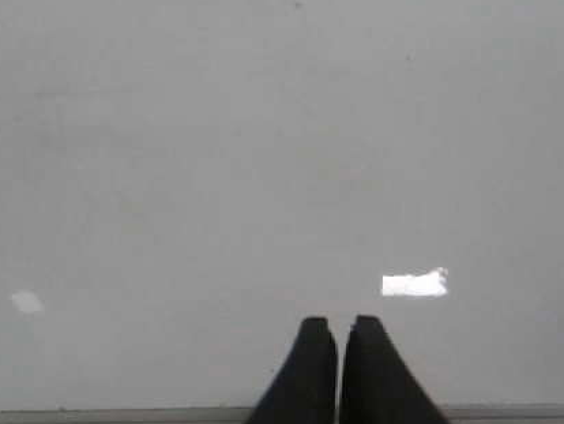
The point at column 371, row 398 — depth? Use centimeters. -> 8.7 centimeters or so.
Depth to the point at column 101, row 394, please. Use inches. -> Its depth is about 6.1 inches.
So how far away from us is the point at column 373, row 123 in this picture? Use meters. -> Somewhere near 0.156 meters.
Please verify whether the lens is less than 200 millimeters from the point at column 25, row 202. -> Yes
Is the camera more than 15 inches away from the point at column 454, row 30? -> No
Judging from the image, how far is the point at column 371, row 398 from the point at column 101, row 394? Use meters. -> I'd say 0.087 meters.
